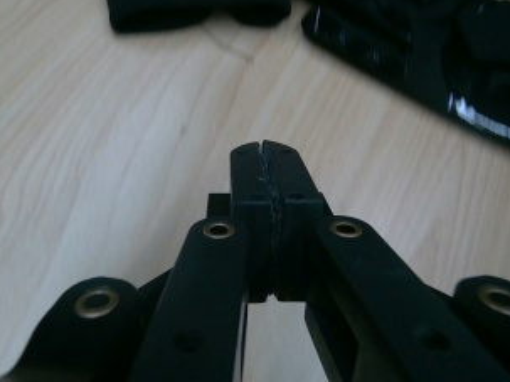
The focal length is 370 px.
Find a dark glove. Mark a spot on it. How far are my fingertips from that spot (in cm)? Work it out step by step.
Where the fingertips would meet: pixel (251, 164), depth ≈ 10.8 cm
Dark glove: pixel (155, 4), depth ≈ 17.0 cm
Ahead = object depth - fingertip depth = 17.0 - 10.8 = 6.2 cm
Right of the fingertips ≈ -4.2 cm
Down from the fingertips ≈ -7.8 cm
Straight-line distance = √(ahead² + right² + down²) = √(6.2² + (-4.2)² + (-7.8)²) = 10.8 cm
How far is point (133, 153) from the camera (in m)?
0.153
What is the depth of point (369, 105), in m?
0.177
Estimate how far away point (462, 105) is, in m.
0.173
